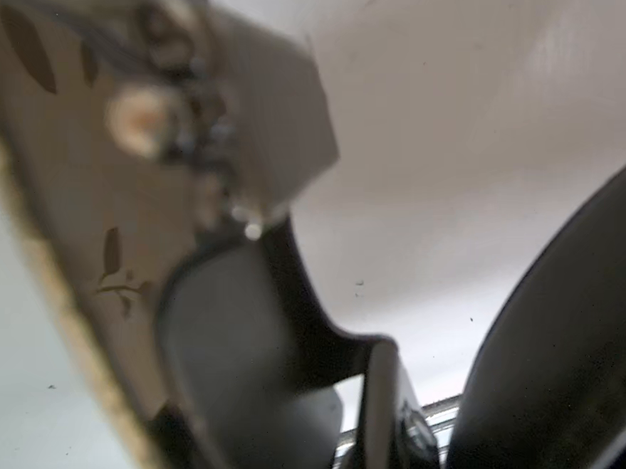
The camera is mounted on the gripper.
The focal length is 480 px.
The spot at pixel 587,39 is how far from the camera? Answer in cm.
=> 13.0 centimeters
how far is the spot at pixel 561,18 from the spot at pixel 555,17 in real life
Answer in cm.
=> 0.2 centimeters
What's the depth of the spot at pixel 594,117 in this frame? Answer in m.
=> 0.145 meters
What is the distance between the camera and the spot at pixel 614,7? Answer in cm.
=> 12.5 centimeters
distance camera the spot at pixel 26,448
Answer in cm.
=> 22.3 centimeters
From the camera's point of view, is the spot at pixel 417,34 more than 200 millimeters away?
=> no
